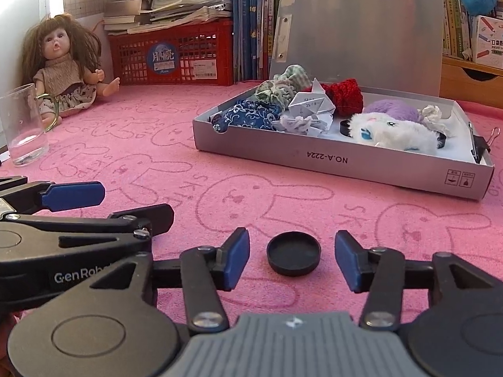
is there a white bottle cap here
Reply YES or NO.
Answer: NO
